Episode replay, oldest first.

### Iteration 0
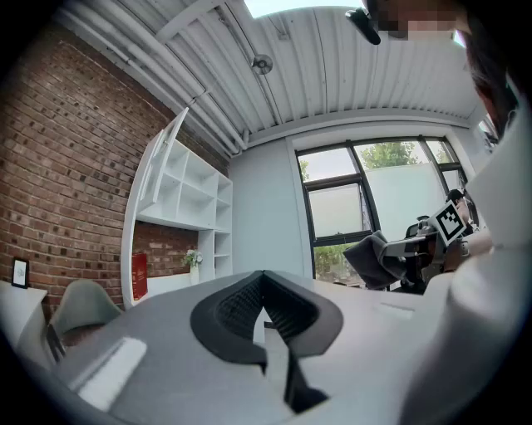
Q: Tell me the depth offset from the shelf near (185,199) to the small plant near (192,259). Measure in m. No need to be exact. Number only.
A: -0.2
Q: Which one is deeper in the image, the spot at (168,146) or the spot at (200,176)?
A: spot at (200,176)
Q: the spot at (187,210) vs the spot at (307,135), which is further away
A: spot at (307,135)

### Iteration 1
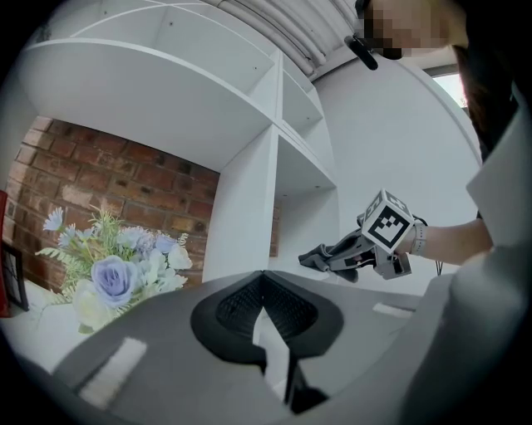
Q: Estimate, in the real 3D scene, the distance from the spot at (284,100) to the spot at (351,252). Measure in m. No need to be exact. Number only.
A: 0.5
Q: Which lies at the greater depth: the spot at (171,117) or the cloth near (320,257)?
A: cloth near (320,257)
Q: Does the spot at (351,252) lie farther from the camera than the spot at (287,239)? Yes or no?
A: no
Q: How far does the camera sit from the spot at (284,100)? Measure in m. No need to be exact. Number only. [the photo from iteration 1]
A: 0.4
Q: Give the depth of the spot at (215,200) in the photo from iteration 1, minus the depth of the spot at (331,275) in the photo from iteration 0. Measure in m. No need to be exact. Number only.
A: -1.1
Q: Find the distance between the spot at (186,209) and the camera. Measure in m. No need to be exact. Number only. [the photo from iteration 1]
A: 0.3
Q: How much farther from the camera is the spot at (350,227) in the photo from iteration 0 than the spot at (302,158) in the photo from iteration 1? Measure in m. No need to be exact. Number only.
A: 1.3
